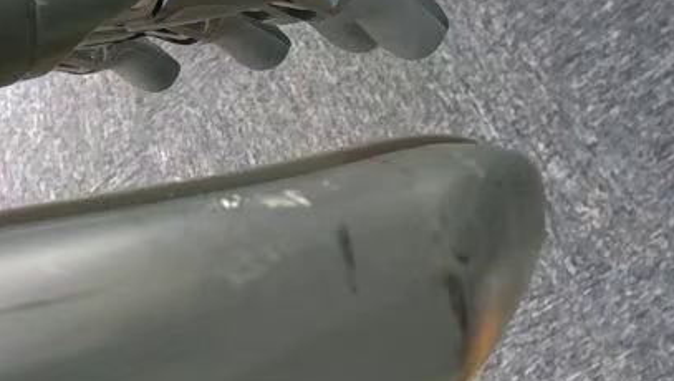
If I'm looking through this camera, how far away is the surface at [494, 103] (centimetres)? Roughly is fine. 72 cm
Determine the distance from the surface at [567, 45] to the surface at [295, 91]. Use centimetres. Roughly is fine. 31 cm
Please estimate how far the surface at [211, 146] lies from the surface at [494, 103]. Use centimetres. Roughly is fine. 36 cm
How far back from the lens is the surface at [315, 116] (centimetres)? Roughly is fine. 83 cm
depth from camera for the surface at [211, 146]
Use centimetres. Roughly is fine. 90 cm
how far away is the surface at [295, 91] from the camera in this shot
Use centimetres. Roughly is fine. 86 cm
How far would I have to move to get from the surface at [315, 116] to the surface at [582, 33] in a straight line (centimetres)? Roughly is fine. 29 cm
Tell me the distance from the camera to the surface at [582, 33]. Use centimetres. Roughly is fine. 70 cm
